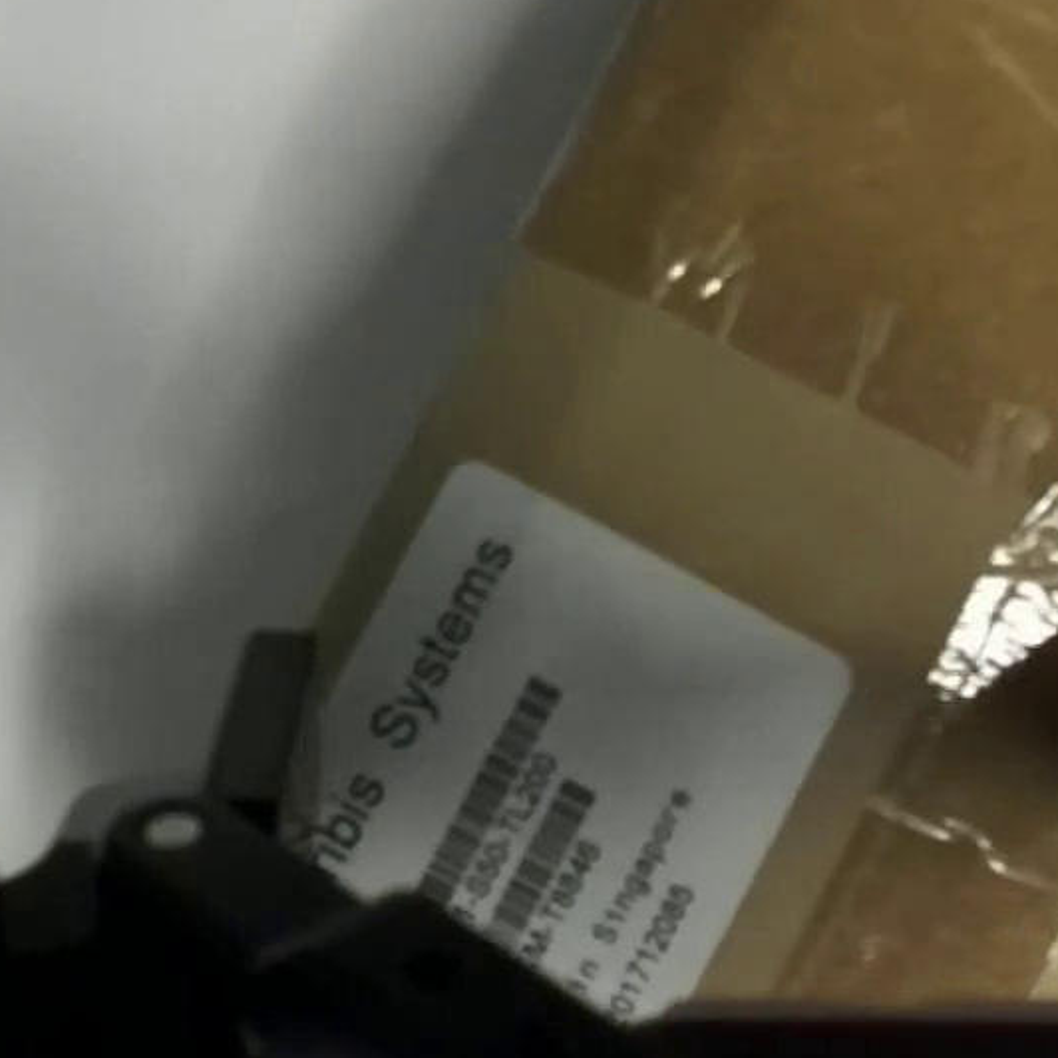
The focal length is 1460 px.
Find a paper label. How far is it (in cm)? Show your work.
Position in the image: (573, 714)
Endpoints: (358, 645), (762, 855)
Apparent size = √((762 - 358)² + (855 - 645)²) = 455 px
True size ≈ 5.0 cm
Distance = focal length × true size / apparent size = 1460 × 5.0 / 455 = 16.0 cm
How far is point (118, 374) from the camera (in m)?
0.210
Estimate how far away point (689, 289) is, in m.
0.157
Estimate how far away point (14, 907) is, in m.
0.111
